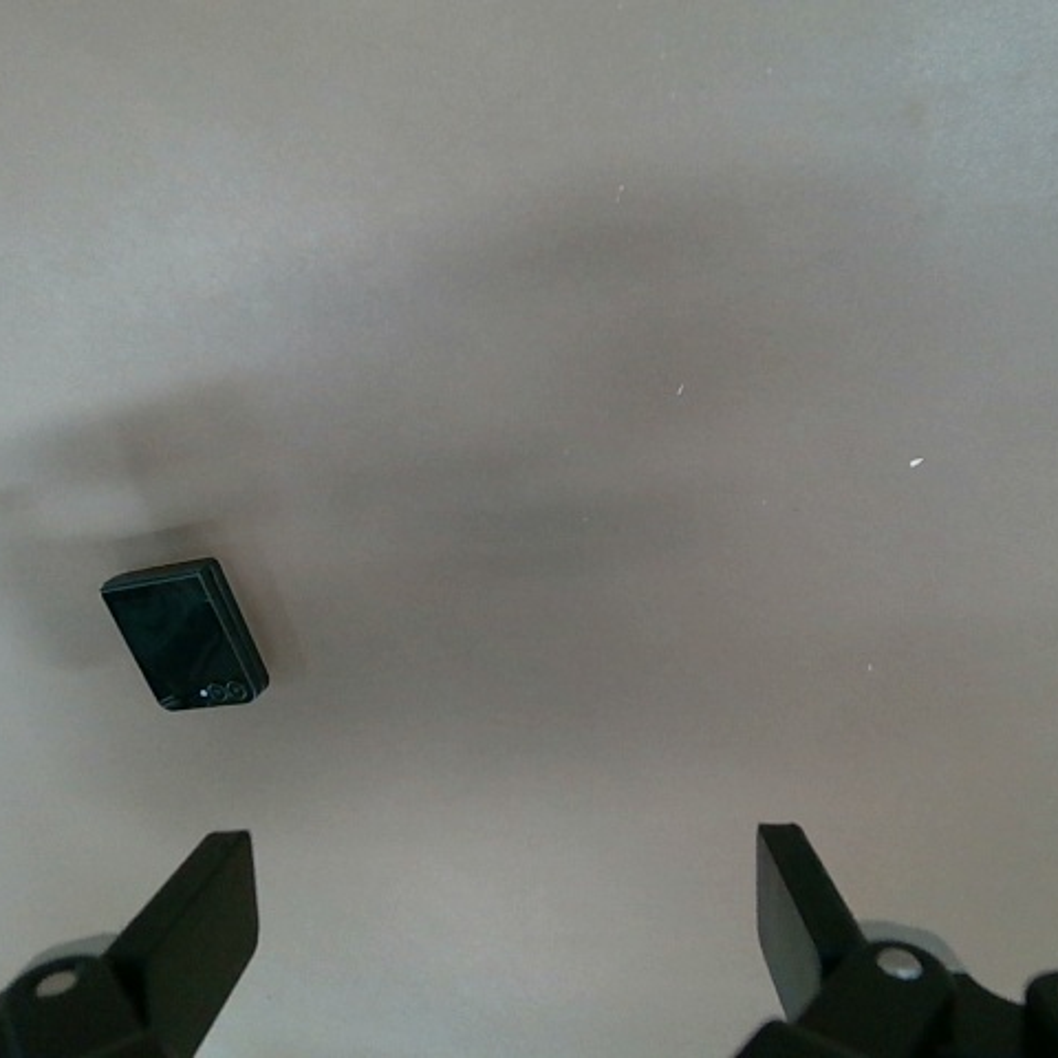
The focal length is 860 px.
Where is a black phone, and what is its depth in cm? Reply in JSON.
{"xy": [177, 616], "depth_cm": 45.8}
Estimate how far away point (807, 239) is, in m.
0.319
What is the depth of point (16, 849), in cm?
61.6
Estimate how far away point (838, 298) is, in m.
0.325
